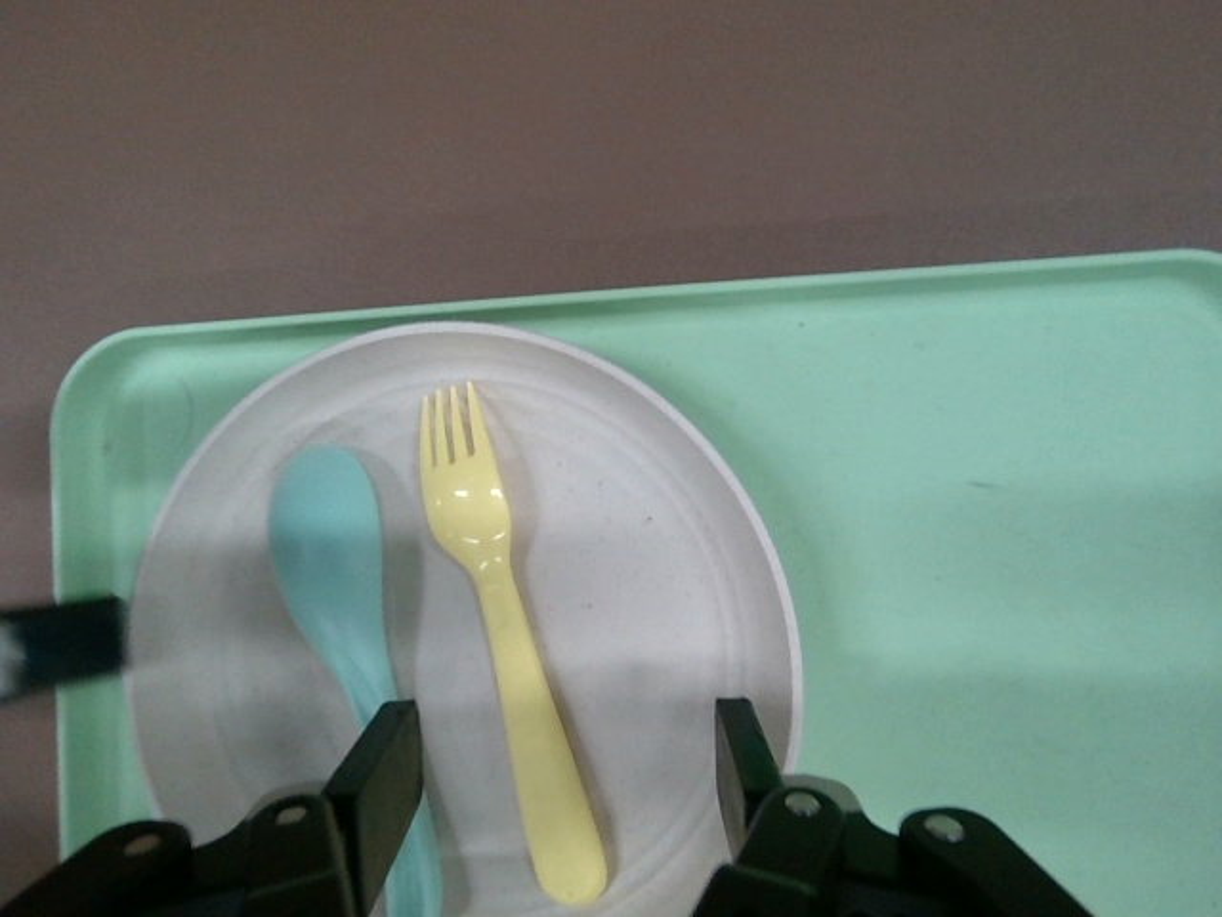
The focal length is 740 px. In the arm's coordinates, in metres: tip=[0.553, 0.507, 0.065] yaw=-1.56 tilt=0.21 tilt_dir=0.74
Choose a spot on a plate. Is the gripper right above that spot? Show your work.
Plate: pixel (652, 581)
Going straight down, the gripper lands at: (606, 667)
Offset right in the picture ≈ 0.014 m
Offset up in the picture ≈ 0.026 m
Picture right, in the arm's axes = (cos(yaw), sin(yaw)) = (cos(-1.56), sin(-1.56)) = (0.011, -1.000)
Picture up, in the arm's axes = (-sin(yaw), cos(yaw)) = (1.000, 0.011)
Move = offset right × picture right + offset up × picture up = 0.014 × (0.011, -1.000) + 0.026 × (1.000, 0.011) = (0.026, -0.014) m
Target = tip + move = (0.553, 0.507) + (0.026, -0.014) = (0.579, 0.493) m
Distance to move = √(0.026² + (-0.014)²) = 0.030 m
Lined up (within 0.02 m)? 0.030 ≥ 0.02, so no
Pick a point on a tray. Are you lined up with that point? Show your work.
Tray: pixel (974, 449)
Going straight down, the gripper lands at: (606, 667)
Offset right in the picture ≈ 0.109 m
Offset up in the picture ≈ 0.063 m
Picture right, in the arm's axes = (cos(yaw), sin(yaw)) = (cos(-1.56), sin(-1.56)) = (0.011, -1.000)
Picture up, in the arm's axes = (-sin(yaw), cos(yaw)) = (1.000, 0.011)
Move = offset right × picture right + offset up × picture up = 0.109 × (0.011, -1.000) + 0.063 × (1.000, 0.011) = (0.064, -0.108) m
Target = tip + move = (0.553, 0.507) + (0.064, -0.108) = (0.617, 0.399) m
Distance to move = √(0.064² + (-0.108)²) = 0.126 m
Lined up (within 0.02 m)? 0.126 ≥ 0.02, so no
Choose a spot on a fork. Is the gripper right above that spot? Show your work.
Fork: pixel (461, 476)
Going straight down, the gripper lands at: (606, 667)
Offset right in the picture ≈ -0.041 m
Offset up in the picture ≈ 0.057 m
Picture right, in the arm's axes = (cos(yaw), sin(yaw)) = (cos(-1.56), sin(-1.56)) = (0.011, -1.000)
Picture up, in the arm's axes = (-sin(yaw), cos(yaw)) = (1.000, 0.011)
Move = offset right × picture right + offset up × picture up = -0.041 × (0.011, -1.000) + 0.057 × (1.000, 0.011) = (0.057, 0.042) m
Target = tip + move = (0.553, 0.507) + (0.057, 0.042) = (0.610, 0.549) m
Distance to move = √(0.057² + 0.042²) = 0.071 m
Lined up (within 0.02 m)? 0.071 ≥ 0.02, so no
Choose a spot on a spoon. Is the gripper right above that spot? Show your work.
Spoon: pixel (325, 524)
Going straight down, the gripper lands at: (606, 667)
Offset right in the picture ≈ -0.084 m
Offset up in the picture ≈ 0.044 m
Picture right, in the arm's axes = (cos(yaw), sin(yaw)) = (cos(-1.56), sin(-1.56)) = (0.011, -1.000)
Picture up, in the arm's axes = (-sin(yaw), cos(yaw)) = (1.000, 0.011)
Move = offset right × picture right + offset up × picture up = -0.084 × (0.011, -1.000) + 0.044 × (1.000, 0.011) = (0.043, 0.084) m
Target = tip + move = (0.553, 0.507) + (0.043, 0.084) = (0.596, 0.591) m
Distance to move = √(0.043² + 0.084²) = 0.094 m
Lined up (within 0.02 m)? 0.094 ≥ 0.02, so no
